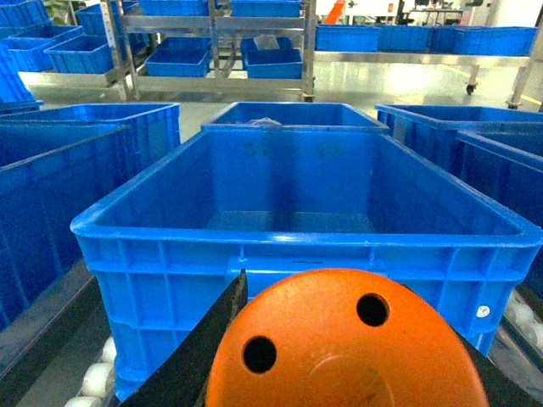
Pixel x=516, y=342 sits 14.1 in from the camera.
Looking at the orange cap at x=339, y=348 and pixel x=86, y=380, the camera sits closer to the orange cap at x=339, y=348.
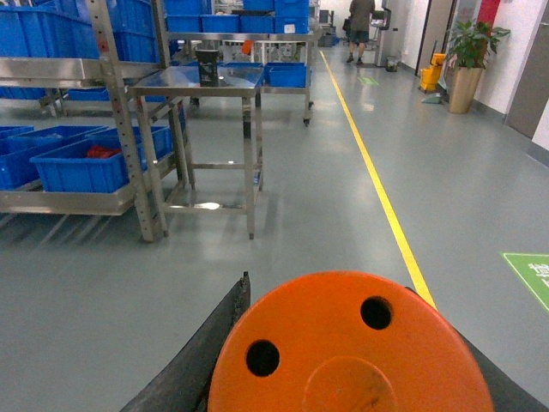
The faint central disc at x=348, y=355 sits 2.7 in from the camera.
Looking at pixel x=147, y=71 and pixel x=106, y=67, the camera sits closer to pixel x=106, y=67.
